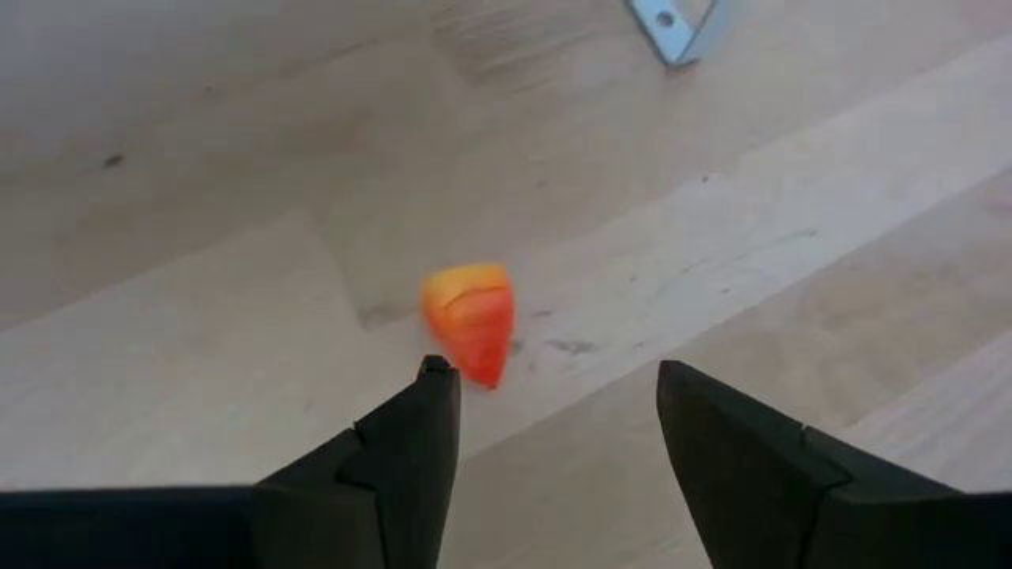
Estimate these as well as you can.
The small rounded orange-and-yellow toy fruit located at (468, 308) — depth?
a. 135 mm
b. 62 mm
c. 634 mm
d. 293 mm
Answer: a. 135 mm
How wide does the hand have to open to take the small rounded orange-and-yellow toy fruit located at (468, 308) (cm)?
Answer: 2.3 cm
